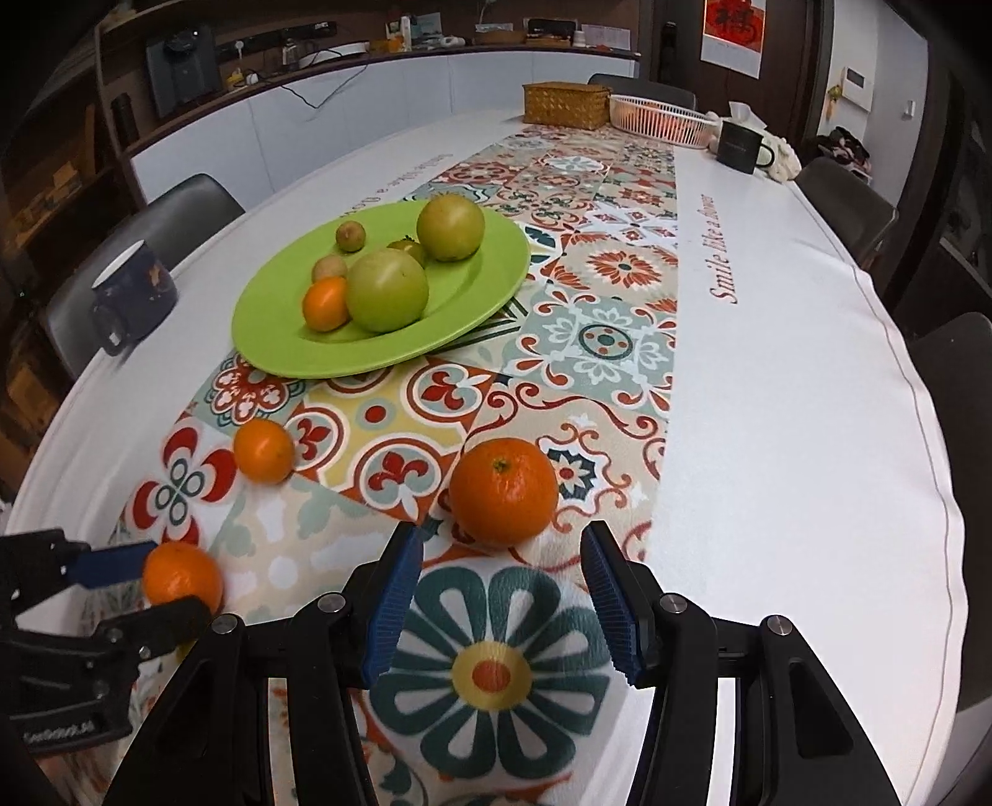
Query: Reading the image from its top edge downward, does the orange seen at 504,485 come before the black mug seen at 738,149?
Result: no
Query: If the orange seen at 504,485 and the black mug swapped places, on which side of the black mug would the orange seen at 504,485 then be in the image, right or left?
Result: right
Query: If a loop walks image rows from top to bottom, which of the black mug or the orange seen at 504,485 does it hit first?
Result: the black mug
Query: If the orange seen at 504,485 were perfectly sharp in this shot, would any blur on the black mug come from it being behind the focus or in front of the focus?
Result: behind the focus
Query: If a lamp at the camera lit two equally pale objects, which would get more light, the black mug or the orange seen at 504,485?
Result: the orange
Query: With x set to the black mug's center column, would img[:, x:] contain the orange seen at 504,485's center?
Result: no
